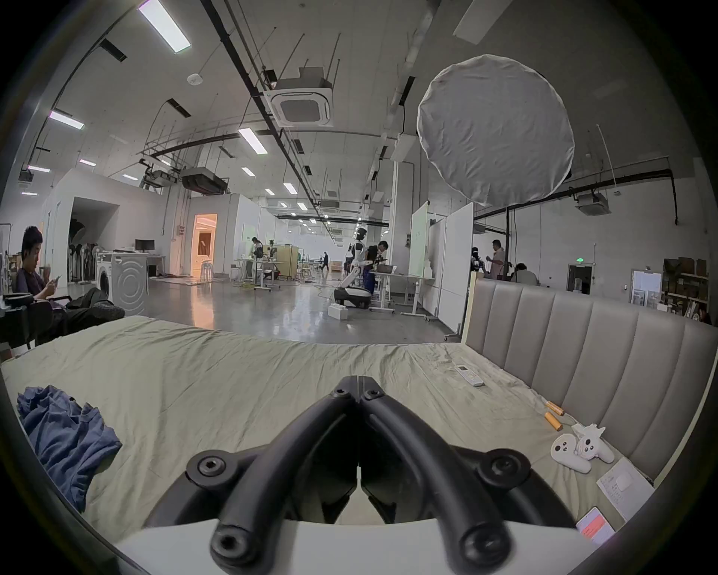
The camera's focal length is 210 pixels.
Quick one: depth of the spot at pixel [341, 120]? It's roughly 482.5 centimeters from the lens.
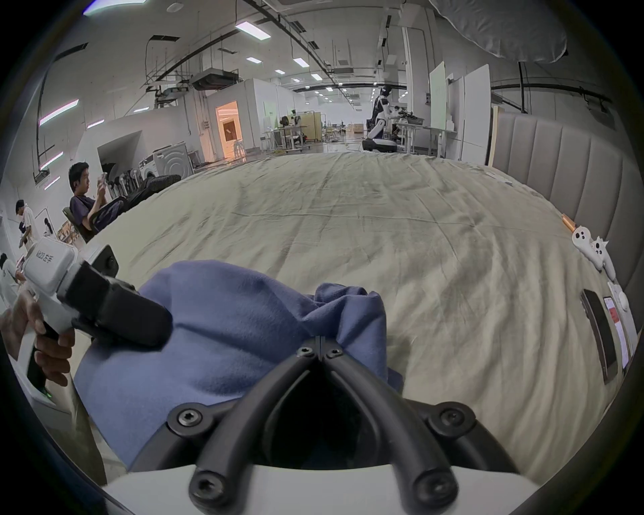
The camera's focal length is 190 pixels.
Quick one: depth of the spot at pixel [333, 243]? It's roughly 22.6 centimeters from the lens.
